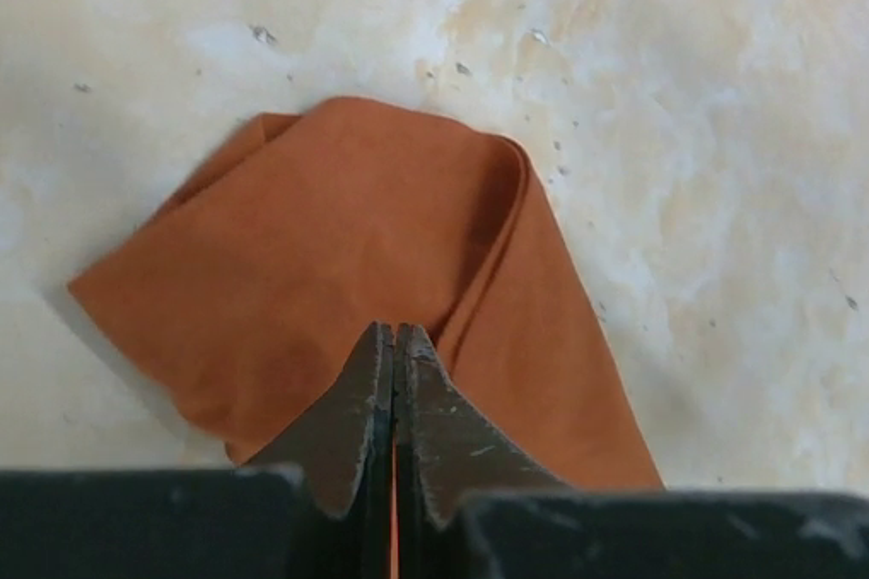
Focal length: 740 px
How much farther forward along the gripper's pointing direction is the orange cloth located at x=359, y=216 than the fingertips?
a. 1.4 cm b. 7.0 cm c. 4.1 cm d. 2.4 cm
c

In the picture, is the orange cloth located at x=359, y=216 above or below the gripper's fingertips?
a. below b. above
b

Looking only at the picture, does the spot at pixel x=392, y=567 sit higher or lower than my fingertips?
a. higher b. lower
b

